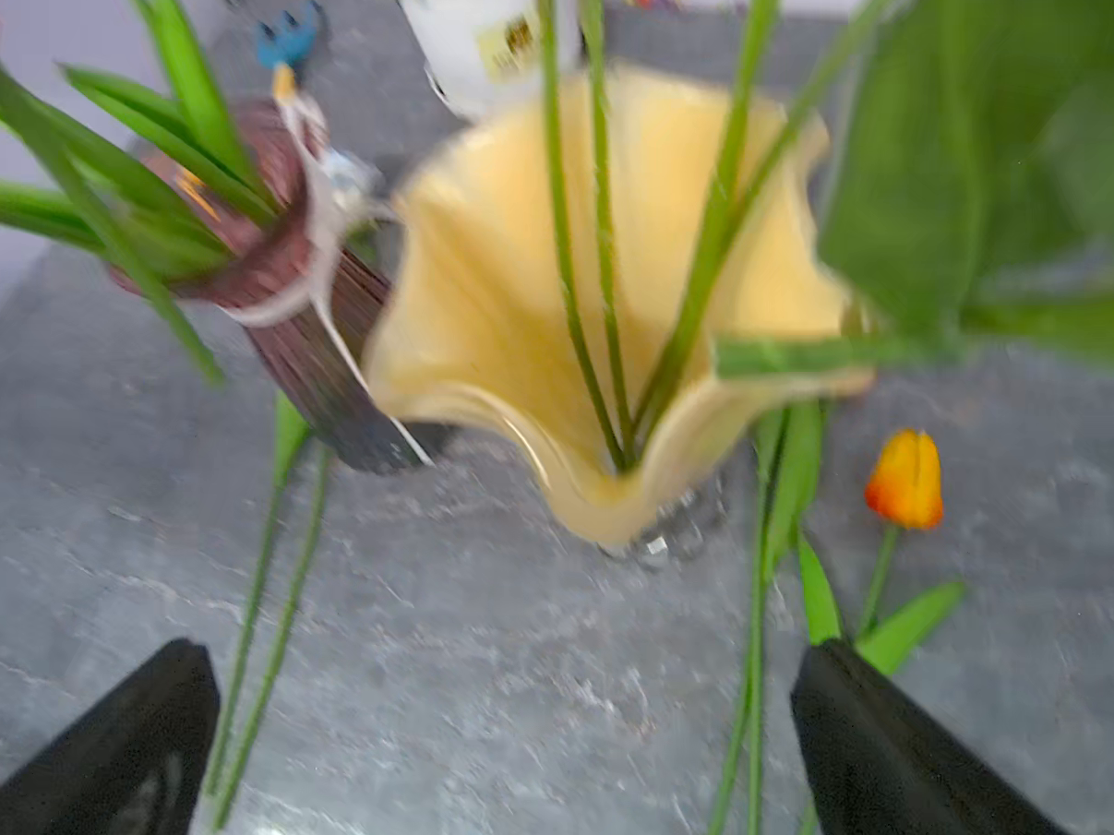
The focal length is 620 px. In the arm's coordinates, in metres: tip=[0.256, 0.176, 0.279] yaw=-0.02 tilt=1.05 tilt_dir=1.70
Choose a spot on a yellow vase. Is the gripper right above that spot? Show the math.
Yellow vase: at (472, 355)
Spot straight below the gripper: (632, 730)
Offset right in the image ~ -0.029 m
Offset up in the image ~ 0.099 m
Image right, in the arm's axes = (cos(yaw), sin(yaw)) = (cos(-0.02), sin(-0.02)) = (1.000, -0.020)
Image up, in the arm's axes = (-sin(yaw), cos(yaw)) = (0.020, 1.000)
Move = offset right * image right + offset up * image up = -0.029 * (1.000, -0.020) + 0.099 * (0.020, 1.000) = (-0.027, 0.100) m
Target = tip + move = (0.256, 0.176) + (-0.027, 0.100) = (0.229, 0.276) m
Distance to move = sqrt((-0.027)**2 + 0.100**2) = 0.104 m
Lined up (within 0.02 m)? 0.104 >= 0.02, so no
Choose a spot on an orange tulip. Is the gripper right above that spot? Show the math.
Orange tulip: at (903, 494)
Spot straight below the gripper: (632, 730)
Offset right in the image ~ 0.145 m
Offset up in the image ~ 0.093 m
Image right, in the arm's axes = (cos(yaw), sin(yaw)) = (cos(-0.02), sin(-0.02)) = (1.000, -0.020)
Image up, in the arm's axes = (-sin(yaw), cos(yaw)) = (0.020, 1.000)
Move = offset right * image right + offset up * image up = 0.145 * (1.000, -0.020) + 0.093 * (0.020, 1.000) = (0.147, 0.090) m
Target = tip + move = (0.256, 0.176) + (0.147, 0.090) = (0.403, 0.266) m
Distance to move = sqrt(0.147**2 + 0.090**2) = 0.172 m
Lined up (within 0.02 m)? 0.172 >= 0.02, so no
